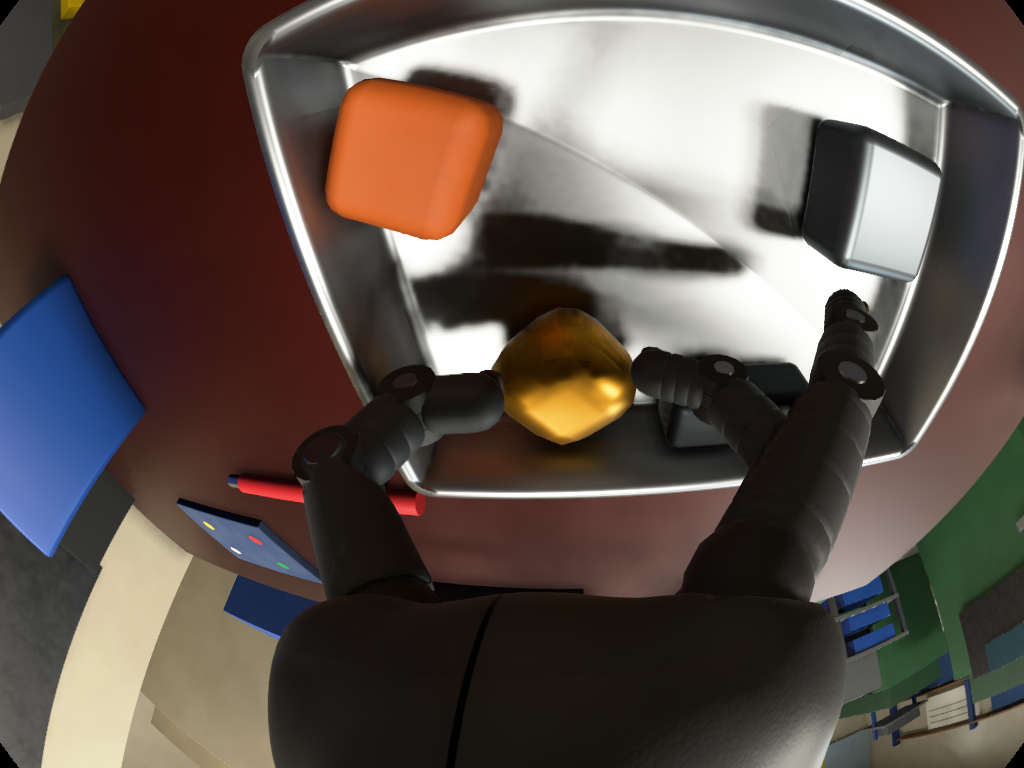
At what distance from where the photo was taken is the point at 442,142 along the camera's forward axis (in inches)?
2.83

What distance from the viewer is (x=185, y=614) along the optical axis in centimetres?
126.1

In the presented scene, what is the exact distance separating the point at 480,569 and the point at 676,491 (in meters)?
0.253

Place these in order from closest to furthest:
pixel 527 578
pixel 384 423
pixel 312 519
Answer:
pixel 312 519, pixel 384 423, pixel 527 578

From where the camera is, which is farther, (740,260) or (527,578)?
(527,578)

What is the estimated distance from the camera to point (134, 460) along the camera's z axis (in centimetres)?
34.1

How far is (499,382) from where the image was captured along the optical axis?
120 millimetres

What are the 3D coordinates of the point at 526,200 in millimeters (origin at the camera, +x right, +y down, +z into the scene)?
(5, -61, 116)

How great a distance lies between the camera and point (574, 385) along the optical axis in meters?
0.121

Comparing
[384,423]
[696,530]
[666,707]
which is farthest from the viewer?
[696,530]

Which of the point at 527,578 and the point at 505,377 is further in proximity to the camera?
the point at 527,578

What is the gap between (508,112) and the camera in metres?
0.097

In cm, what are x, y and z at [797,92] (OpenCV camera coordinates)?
(9.6, -9.8, 7.3)

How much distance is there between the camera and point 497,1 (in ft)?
0.207

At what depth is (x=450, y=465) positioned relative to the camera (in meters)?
0.162

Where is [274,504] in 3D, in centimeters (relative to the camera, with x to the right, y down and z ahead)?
(-23.4, 11.9, 30.7)

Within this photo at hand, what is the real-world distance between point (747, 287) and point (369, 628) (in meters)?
0.156

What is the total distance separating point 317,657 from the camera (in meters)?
0.033

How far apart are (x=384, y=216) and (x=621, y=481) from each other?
0.125m

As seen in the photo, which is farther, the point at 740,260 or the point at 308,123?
the point at 740,260

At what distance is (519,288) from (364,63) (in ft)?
0.332

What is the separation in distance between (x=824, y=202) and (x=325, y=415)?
26.0 centimetres

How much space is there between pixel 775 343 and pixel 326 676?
7.18 inches
